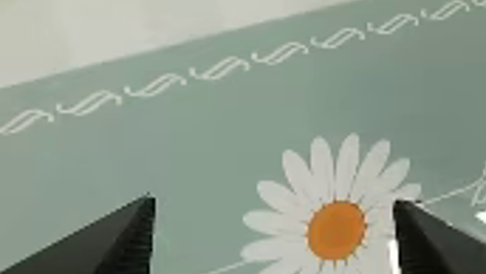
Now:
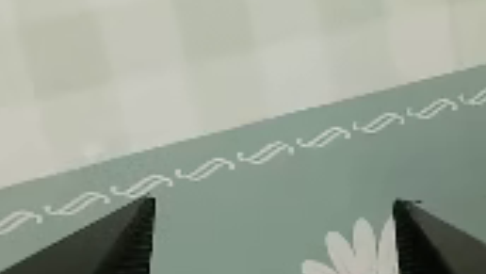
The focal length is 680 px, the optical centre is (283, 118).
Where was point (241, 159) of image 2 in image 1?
[194, 75]
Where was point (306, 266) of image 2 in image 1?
[262, 188]
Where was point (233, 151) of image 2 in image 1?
[185, 66]
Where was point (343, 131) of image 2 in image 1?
[301, 46]
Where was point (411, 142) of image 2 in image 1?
[371, 59]
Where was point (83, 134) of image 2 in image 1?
[22, 47]
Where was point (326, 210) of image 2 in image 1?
[283, 129]
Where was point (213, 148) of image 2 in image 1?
[164, 63]
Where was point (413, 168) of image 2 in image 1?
[373, 85]
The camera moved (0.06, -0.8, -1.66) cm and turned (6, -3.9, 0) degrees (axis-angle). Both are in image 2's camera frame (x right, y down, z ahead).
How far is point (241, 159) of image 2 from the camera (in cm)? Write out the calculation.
Same point in image 1: (194, 75)
Lens distortion: small
With the camera's turn undone = (194, 75) rotated by (-6, 3.9, 0) degrees = (241, 146)
Shift in y = 146 - 159 = -13 px
Pixels from centre = 146 - 118 = 28 px
Depth = (focal length * move down - pixels from centre * move ahead) / shift = (680 * (-0.8) - 28 * (-1.66)) / (-13) = (-544 - (-46.48)) / (-13) = -497.52 / (-13) = 38.3 cm
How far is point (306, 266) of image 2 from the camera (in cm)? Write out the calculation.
Same point in image 1: (262, 188)
Lens distortion: small
With the camera's turn undone = (262, 188) rotated by (-6, 3.9, 0) degrees = (308, 261)
Shift in y = 261 - 266 = -5 px, too small to triangulate
Estimated depth: about 39.5 cm
